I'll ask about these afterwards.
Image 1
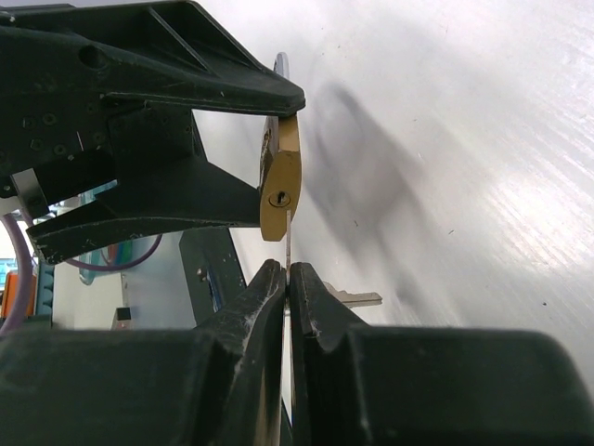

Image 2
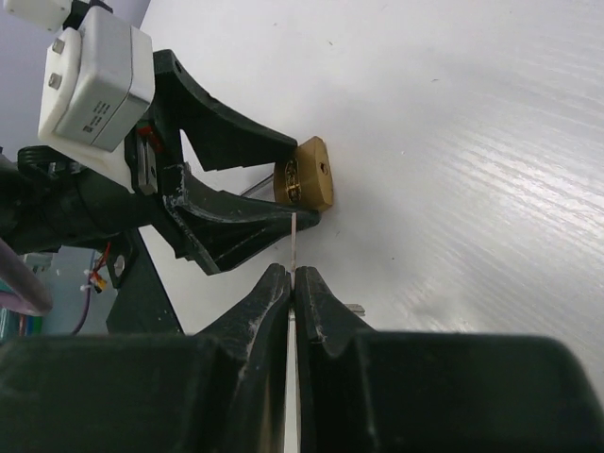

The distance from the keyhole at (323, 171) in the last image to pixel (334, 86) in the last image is 7.1 cm.
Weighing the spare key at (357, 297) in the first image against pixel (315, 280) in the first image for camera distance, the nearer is pixel (315, 280) in the first image.
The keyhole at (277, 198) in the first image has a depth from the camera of 16.1 cm.
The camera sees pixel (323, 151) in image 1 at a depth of 24.6 cm.
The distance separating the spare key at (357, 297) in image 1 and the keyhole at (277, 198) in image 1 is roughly 8.4 cm.
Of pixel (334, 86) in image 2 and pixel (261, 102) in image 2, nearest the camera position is pixel (334, 86) in image 2.
